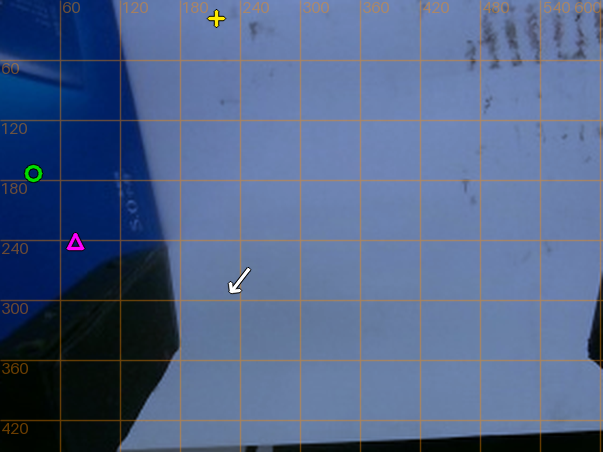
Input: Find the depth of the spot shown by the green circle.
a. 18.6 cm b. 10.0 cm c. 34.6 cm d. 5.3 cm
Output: a.
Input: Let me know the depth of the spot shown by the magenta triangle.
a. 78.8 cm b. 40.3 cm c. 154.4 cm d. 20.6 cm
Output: d.
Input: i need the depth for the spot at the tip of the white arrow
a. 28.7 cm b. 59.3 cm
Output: a.
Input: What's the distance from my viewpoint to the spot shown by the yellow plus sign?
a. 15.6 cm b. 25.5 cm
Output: b.
